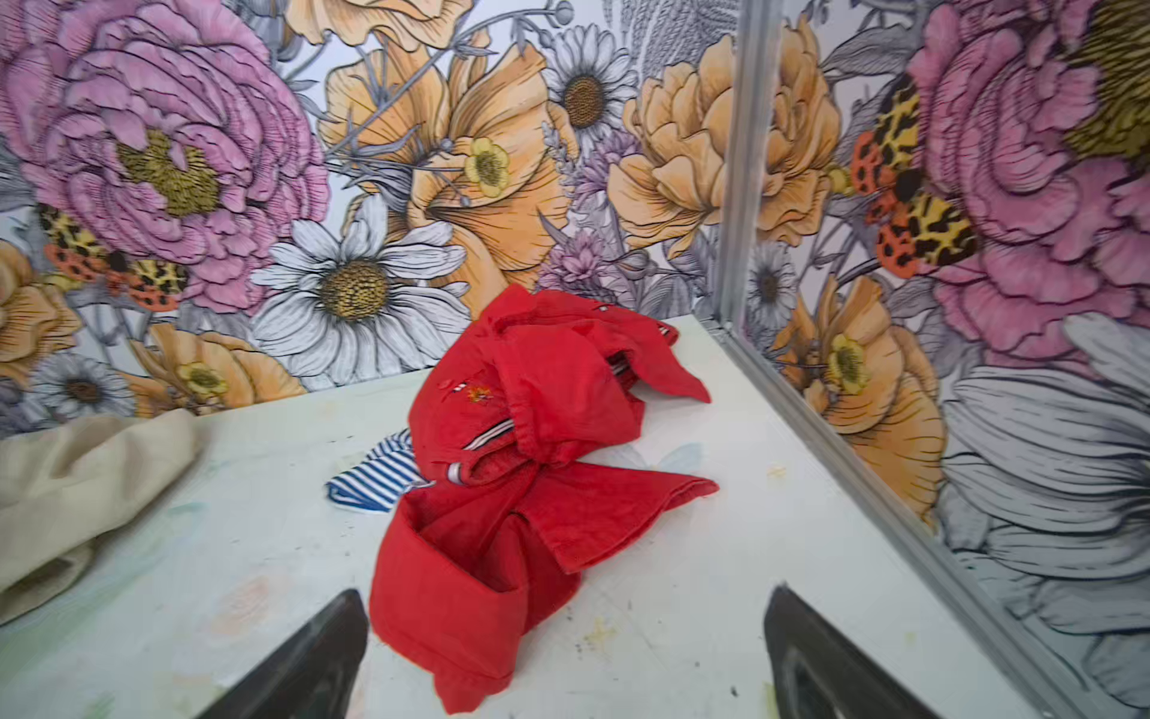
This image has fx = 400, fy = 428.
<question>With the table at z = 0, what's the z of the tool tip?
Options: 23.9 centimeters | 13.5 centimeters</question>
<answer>23.9 centimeters</answer>
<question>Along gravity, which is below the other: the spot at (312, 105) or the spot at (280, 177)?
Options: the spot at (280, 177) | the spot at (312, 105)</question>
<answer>the spot at (280, 177)</answer>
